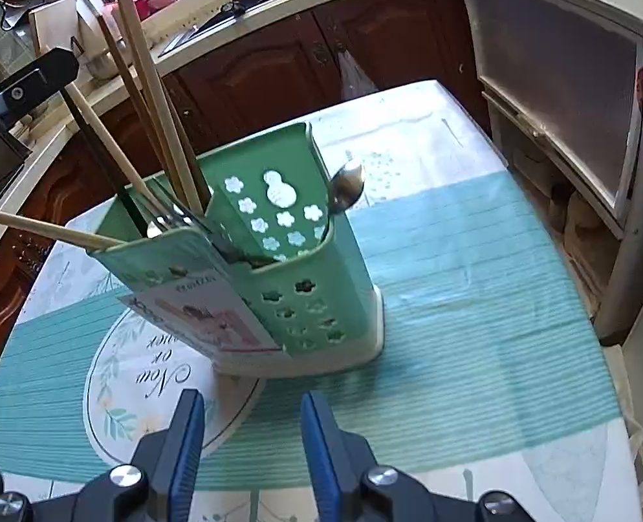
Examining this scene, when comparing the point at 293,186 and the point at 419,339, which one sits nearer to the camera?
the point at 293,186

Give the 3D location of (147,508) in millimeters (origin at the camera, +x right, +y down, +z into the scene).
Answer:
(-36, 53, 66)

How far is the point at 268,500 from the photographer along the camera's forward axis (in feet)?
0.652

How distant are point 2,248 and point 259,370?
2.151 ft

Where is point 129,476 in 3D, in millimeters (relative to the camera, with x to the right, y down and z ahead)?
(-41, 47, 69)

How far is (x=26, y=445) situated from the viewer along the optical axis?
0.926ft

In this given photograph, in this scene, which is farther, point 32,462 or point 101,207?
point 101,207

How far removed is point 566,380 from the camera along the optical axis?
0.621ft

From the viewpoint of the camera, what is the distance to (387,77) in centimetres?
90.4

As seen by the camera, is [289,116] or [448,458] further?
[289,116]

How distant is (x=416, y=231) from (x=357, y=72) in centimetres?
70.6

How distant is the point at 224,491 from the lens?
210mm

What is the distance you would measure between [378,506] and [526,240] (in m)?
0.244

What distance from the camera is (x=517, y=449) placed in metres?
0.175

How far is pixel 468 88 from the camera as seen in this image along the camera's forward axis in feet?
3.061

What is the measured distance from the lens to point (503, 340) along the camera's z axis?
0.221 metres

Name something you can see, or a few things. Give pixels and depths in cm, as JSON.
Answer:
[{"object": "green holder", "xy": [303, 299], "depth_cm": 20.2}]

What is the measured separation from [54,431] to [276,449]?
236 mm
